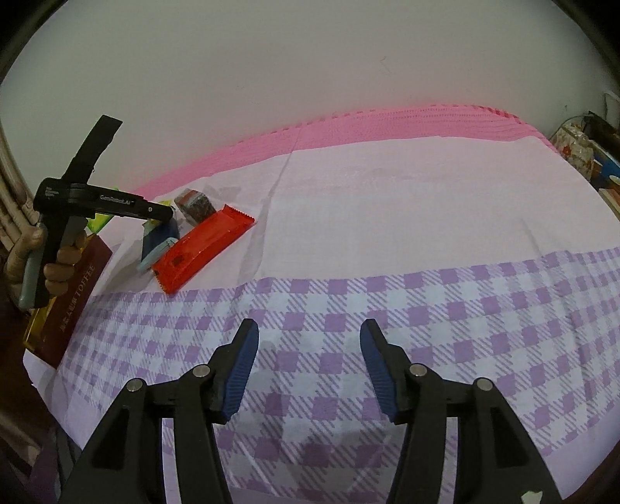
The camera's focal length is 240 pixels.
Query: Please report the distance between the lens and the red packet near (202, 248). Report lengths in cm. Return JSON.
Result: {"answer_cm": 21.0}
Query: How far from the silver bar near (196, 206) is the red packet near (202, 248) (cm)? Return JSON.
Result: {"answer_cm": 6.3}
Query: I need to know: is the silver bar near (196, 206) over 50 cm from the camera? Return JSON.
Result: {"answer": false}
